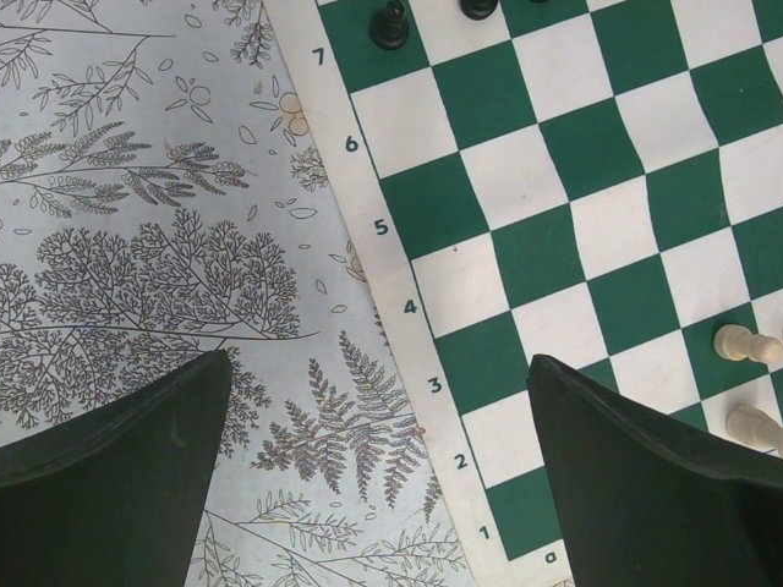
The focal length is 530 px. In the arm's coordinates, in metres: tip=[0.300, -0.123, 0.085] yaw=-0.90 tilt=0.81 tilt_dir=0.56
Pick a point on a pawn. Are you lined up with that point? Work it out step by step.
Pawn: pixel (742, 345)
Spot straight below the gripper: (362, 330)
Gap right in the picture ≈ 0.167 m
Gap up in the picture ≈ -0.005 m
Picture right, in the arm's axes = (cos(yaw), sin(yaw)) = (cos(-0.90), sin(-0.90)) = (0.622, -0.783)
Picture up, in the arm's axes = (-sin(yaw), cos(yaw)) = (0.783, 0.622)
Move = gap right * picture right + gap up * picture up = 0.167 * (0.622, -0.783) + (-0.005) * (0.783, 0.622) = (0.100, -0.134) m
New position = tip + move = (0.300, -0.123) + (0.100, -0.134) = (0.400, -0.257) m
Length of the move = sqrt(0.100^2 + (-0.134)^2) = 0.167 m
Lined up (within 0.02 m)? 0.167 >= 0.02, so no
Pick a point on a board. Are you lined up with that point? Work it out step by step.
Board: pixel (614, 168)
Spot straight below the gripper: (362, 330)
Gap right in the picture ≈ 0.111 m
Gap up in the picture ≈ 0.073 m
Picture right, in the arm's axes = (cos(yaw), sin(yaw)) = (cos(-0.90), sin(-0.90)) = (0.622, -0.783)
Picture up, in the arm's axes = (-sin(yaw), cos(yaw)) = (0.783, 0.622)
Move = gap right * picture right + gap up * picture up = 0.111 * (0.622, -0.783) + 0.073 * (0.783, 0.622) = (0.126, -0.042) m
New position = tip + move = (0.300, -0.123) + (0.126, -0.042) = (0.426, -0.165) m
Length of the move = sqrt(0.126^2 + (-0.042)^2) = 0.133 m
Lined up (within 0.02 m)? 0.133 >= 0.02, so no
